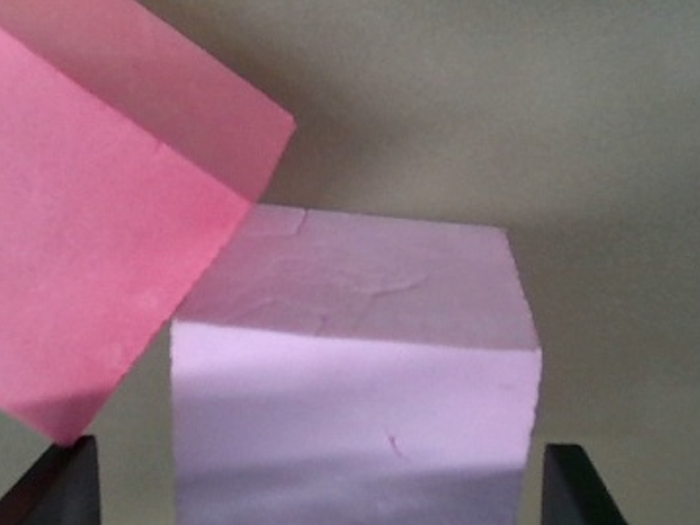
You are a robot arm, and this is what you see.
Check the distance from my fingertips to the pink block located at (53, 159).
9.1 centimetres
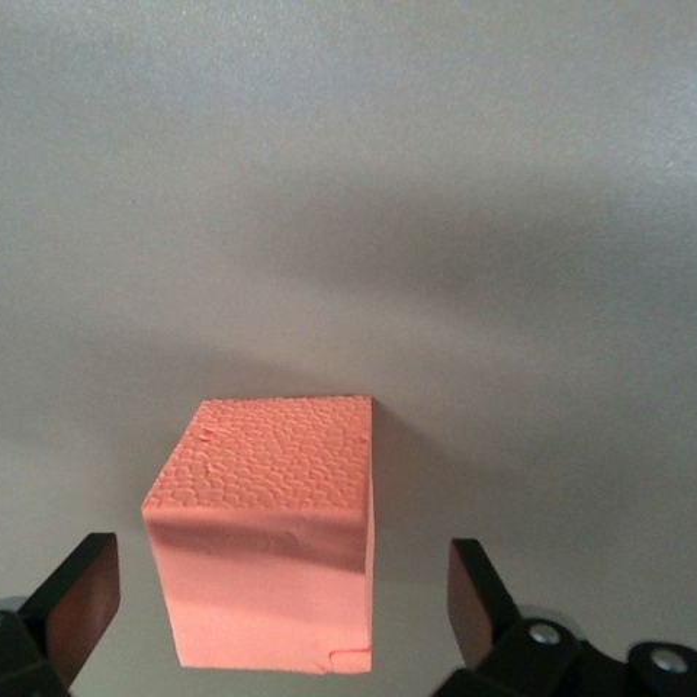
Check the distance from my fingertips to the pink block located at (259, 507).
2.9 centimetres
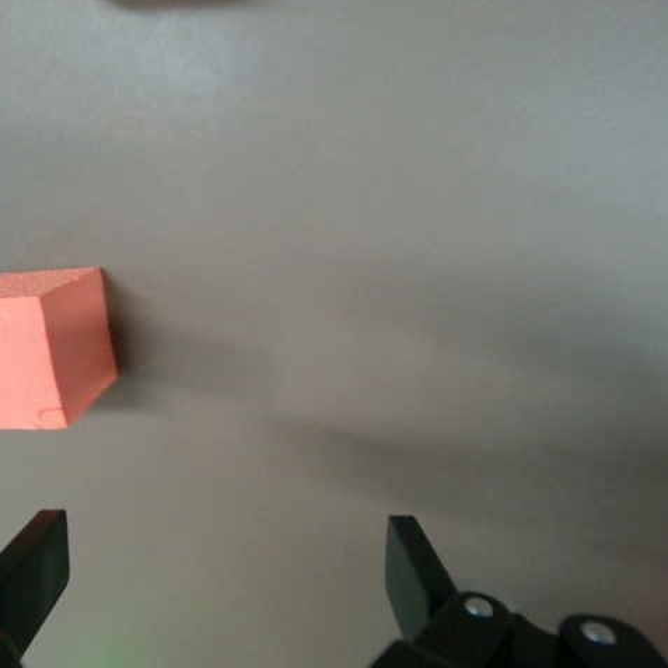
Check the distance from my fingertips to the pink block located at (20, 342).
13.1 centimetres
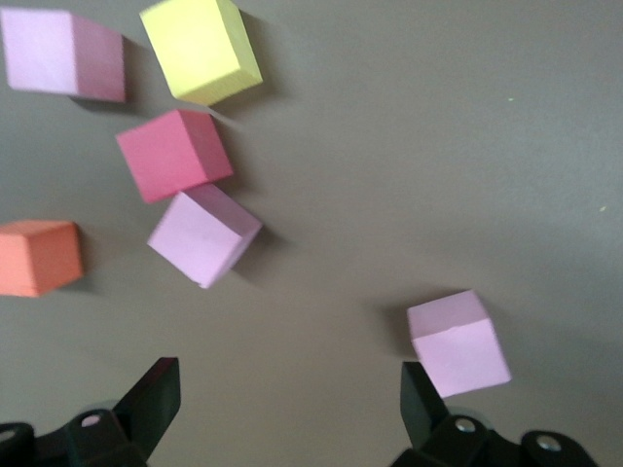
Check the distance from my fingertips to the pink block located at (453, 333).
17.9 centimetres
